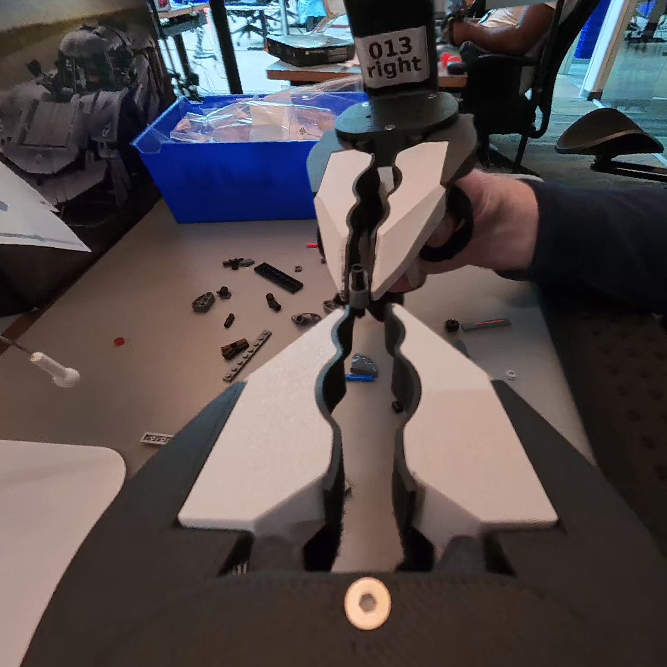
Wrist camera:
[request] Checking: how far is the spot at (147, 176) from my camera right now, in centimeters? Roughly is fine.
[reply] Depth: 55 cm.
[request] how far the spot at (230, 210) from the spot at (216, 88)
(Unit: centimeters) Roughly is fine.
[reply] 366 cm or so.
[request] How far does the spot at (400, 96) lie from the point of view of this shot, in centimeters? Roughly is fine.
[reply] I'd say 23 cm.
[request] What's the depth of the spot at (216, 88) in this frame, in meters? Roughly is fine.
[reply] 3.46 m.
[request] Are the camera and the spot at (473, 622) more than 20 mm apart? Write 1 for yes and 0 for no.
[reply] 1
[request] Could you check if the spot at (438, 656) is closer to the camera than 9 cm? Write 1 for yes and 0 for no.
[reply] 1
